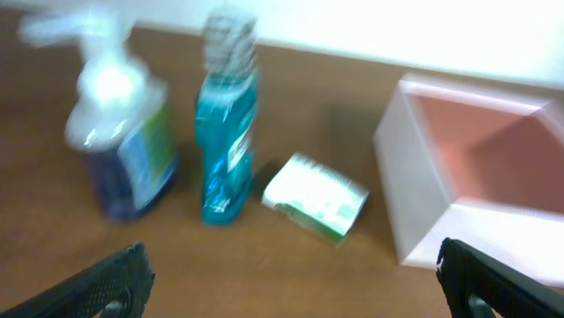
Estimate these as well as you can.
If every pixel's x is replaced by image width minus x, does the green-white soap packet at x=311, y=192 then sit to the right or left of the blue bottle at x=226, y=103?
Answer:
left
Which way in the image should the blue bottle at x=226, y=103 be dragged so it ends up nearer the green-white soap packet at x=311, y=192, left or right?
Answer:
right
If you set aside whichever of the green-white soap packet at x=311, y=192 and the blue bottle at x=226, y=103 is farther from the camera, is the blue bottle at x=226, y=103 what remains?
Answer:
yes
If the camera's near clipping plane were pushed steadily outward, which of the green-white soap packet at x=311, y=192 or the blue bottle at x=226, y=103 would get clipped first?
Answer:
the blue bottle
